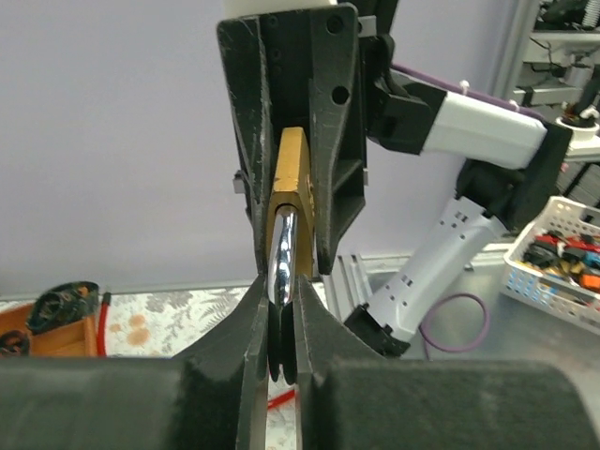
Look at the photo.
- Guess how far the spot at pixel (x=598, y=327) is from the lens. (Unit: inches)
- about 26.9 inches
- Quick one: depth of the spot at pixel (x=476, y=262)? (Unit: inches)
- about 33.9 inches
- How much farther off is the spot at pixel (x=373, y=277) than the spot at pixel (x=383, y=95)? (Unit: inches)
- about 21.0 inches
